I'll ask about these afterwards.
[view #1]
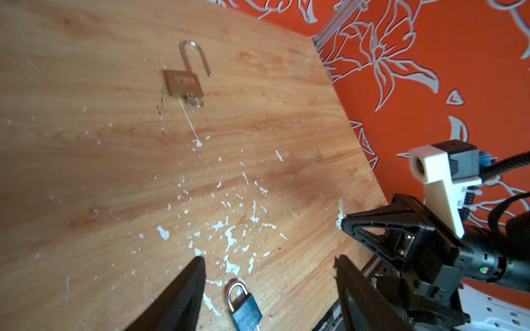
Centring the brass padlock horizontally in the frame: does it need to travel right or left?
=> Right.
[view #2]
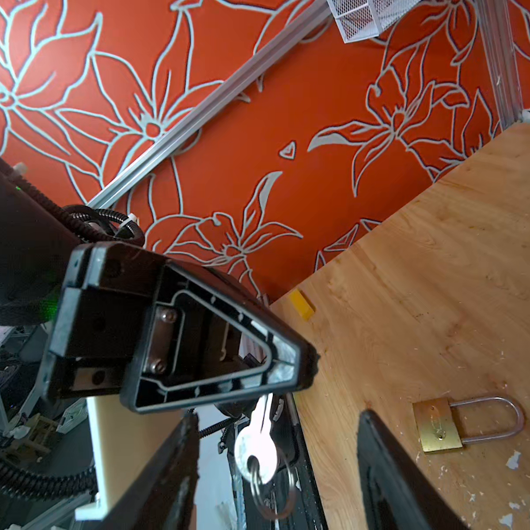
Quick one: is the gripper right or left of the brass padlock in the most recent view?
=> Left.
